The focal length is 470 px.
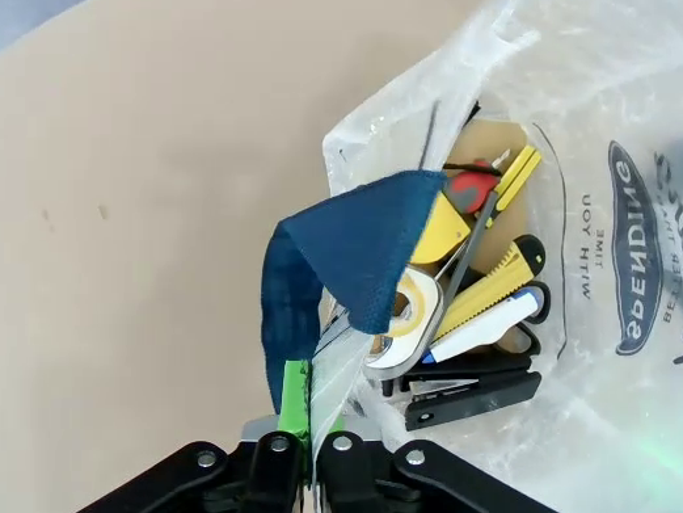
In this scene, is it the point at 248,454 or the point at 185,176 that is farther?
the point at 185,176

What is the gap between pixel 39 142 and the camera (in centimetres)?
35.2

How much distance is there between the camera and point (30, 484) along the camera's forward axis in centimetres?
38.7

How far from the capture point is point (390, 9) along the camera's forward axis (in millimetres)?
368

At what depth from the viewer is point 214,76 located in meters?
0.36

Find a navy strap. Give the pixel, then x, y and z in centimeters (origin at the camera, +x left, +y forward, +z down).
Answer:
(340,259), at (0.0, 13.7, 0.1)

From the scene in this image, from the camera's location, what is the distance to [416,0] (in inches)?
14.51

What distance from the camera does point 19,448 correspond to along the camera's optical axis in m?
0.38

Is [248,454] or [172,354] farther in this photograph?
[172,354]

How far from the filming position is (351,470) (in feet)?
0.31

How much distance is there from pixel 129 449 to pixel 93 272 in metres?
0.17

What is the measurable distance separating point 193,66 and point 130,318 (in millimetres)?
222

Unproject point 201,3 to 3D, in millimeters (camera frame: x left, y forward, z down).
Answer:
(118, 352, -217)

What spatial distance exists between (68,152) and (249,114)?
164 mm

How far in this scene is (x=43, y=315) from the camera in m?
0.37

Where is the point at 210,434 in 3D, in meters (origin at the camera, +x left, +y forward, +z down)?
(0.121, 0.404, 0.164)

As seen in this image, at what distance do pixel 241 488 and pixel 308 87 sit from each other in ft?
1.10
